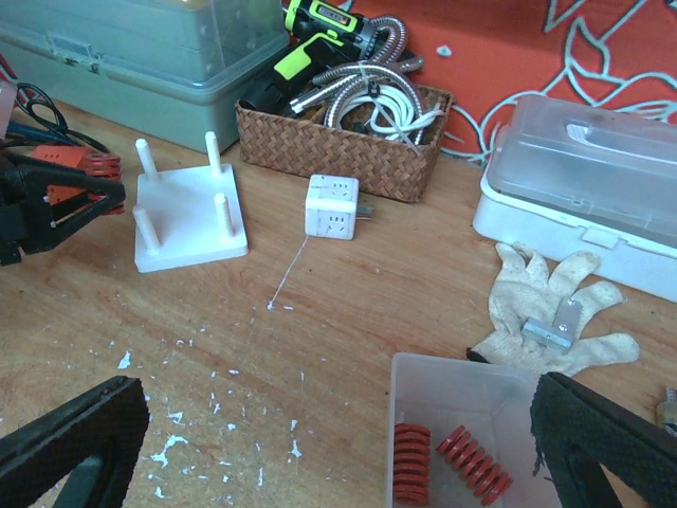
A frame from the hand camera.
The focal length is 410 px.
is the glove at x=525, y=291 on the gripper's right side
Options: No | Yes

Yes

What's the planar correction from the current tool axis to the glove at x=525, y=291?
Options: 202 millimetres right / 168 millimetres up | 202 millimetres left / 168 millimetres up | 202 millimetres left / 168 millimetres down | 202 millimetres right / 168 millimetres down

202 millimetres right / 168 millimetres down

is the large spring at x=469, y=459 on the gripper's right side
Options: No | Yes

Yes

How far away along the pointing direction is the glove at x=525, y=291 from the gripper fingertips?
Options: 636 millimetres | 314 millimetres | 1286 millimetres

314 millimetres

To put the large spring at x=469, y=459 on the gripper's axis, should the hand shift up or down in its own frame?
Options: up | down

down

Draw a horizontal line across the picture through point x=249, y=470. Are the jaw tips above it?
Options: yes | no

yes

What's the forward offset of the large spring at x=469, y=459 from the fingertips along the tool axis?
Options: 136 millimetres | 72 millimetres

136 millimetres

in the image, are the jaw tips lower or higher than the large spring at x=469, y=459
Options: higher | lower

higher

